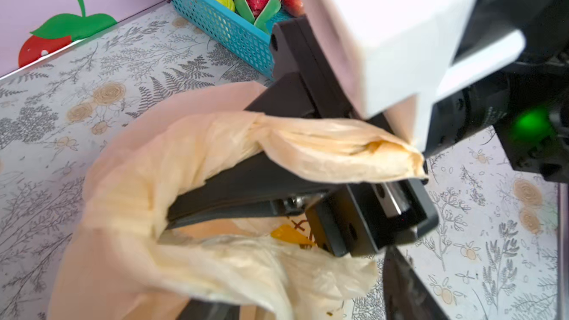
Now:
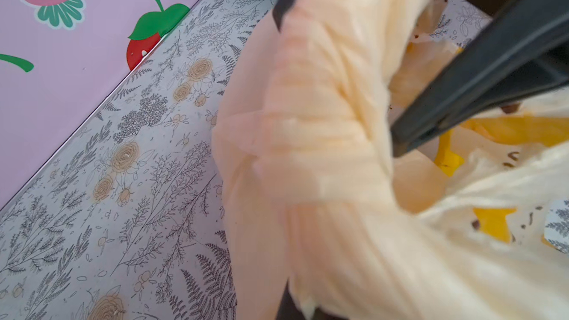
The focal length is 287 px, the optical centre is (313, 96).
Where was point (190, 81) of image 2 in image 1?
[93, 103]
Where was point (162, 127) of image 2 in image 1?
[41, 147]
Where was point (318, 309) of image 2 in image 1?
moved
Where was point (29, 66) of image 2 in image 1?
out of view
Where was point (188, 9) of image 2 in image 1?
[115, 22]
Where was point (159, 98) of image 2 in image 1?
[47, 112]
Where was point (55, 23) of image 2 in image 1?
out of view
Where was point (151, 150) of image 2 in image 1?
[16, 171]
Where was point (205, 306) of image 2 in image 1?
out of view
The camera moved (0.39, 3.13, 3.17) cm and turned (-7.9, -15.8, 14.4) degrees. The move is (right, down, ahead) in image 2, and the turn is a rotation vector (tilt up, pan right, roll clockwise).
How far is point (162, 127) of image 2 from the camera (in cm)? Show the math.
In image 1: (41, 147)
Lens distortion: small
Corrected for the turn = (41, 147) rotated by (7.9, 15.8, -14.4) degrees = (178, 146)
Shift in y = 146 - 127 = 19 px
Pixels from centre = 146 - 96 = 50 px
Depth = (focal length * move down - pixels from centre * move ahead) / shift = (287 * 3.13 - 50 * 3.17) / 19 = (898.31 - 158.5) / 19 = 739.81 / 19 = 38.9 cm
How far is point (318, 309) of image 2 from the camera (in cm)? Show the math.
In image 1: it moved, so can't triangulate
Depth: about 5.8 cm
